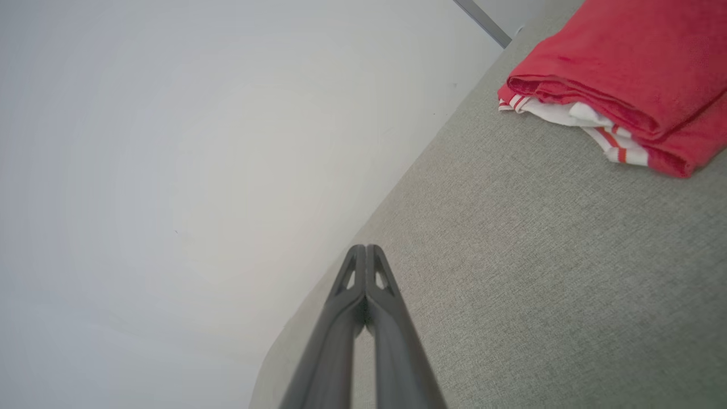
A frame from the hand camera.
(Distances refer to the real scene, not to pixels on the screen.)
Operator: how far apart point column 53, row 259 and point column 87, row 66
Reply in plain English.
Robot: It comes to 0.467 m.
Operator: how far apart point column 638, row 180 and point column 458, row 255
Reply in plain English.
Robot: It comes to 0.123 m.
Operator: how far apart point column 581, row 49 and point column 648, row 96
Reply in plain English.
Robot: It comes to 0.060 m.
